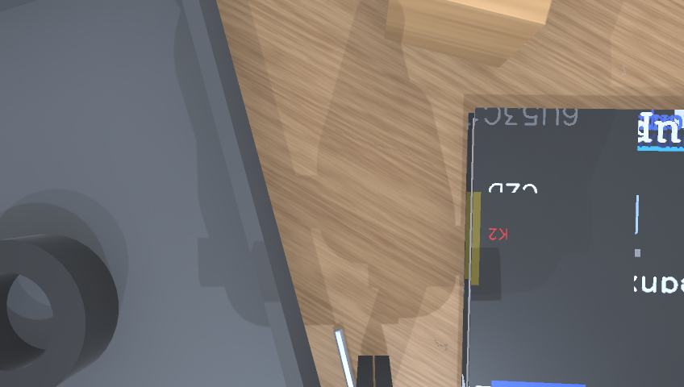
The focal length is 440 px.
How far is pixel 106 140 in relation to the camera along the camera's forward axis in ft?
0.53

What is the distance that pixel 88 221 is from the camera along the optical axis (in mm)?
162

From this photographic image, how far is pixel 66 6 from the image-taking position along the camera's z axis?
0.531 feet

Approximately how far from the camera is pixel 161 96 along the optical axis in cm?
16.0

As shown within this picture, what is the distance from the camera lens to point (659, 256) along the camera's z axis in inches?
5.64

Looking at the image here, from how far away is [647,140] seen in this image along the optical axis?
5.64 inches

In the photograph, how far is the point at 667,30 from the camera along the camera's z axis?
15.3cm

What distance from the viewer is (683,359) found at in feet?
0.47

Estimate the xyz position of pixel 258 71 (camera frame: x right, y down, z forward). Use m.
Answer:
(-0.030, -0.044, 0.161)
